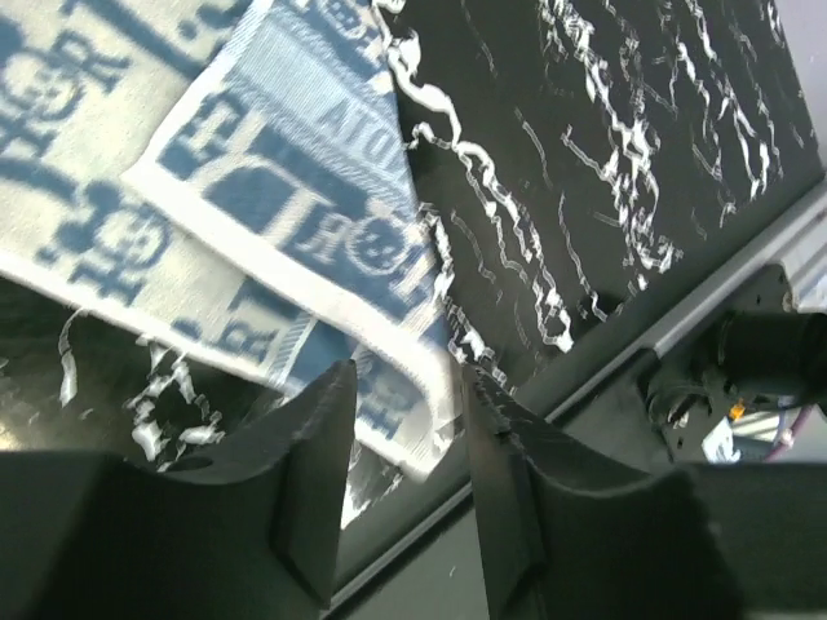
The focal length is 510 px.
The lateral offset of the blue patterned towel seen at (96, 71) from the gripper fingertips is 13.2cm to the left.
Measured from the camera, the blue patterned towel seen at (96, 71) is 20.8cm away.
